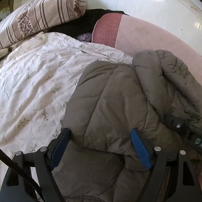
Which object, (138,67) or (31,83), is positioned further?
(31,83)

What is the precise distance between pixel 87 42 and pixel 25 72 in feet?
0.820

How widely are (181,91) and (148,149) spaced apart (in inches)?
5.34

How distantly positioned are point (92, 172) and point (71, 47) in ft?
1.232

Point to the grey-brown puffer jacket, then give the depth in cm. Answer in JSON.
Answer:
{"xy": [116, 101], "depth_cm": 12.6}

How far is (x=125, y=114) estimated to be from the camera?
0.377ft

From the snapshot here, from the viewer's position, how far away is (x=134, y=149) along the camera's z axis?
9.6 centimetres

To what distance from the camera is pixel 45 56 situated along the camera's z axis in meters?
0.268

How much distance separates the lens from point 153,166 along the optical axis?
51mm

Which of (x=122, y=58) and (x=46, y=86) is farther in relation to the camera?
(x=122, y=58)

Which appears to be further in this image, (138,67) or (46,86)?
(46,86)

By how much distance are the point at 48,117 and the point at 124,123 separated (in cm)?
14.0

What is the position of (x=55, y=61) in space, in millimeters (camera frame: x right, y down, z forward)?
(-143, -125, 261)

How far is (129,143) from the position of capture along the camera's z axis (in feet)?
0.327

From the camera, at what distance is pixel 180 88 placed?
128mm

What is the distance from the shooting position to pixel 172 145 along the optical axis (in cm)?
9.4

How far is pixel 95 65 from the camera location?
0.605 feet

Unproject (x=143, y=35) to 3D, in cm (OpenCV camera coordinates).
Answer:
(15.9, -24.8, 27.0)
